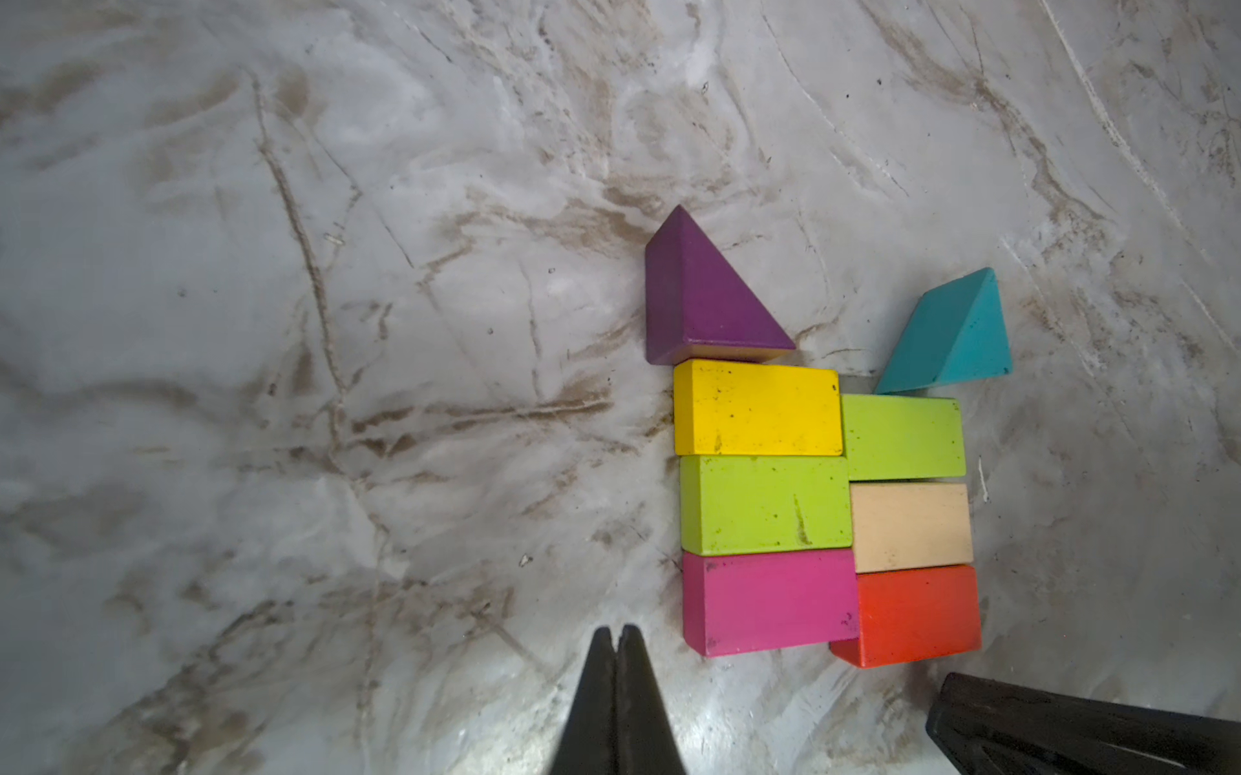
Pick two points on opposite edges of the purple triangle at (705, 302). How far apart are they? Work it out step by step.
Real size ~ 3.7 cm
Opposite edges: (646, 351), (738, 276)
Size in pixels = sqrt((738 - 646)**2 + (351 - 276)**2) = 119 px
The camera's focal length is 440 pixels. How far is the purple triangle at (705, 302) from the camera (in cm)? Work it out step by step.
Distance = focal length * real size / size in pixels = 440 * 3.7 / 119 = 13.7 cm
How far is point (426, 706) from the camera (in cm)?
12.3
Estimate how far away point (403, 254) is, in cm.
13.5
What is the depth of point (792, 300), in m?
0.178
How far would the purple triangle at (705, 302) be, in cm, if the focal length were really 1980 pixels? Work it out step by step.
Distance = focal length * real size / size in pixels = 1980 * 3.7 / 119 = 61.6 cm
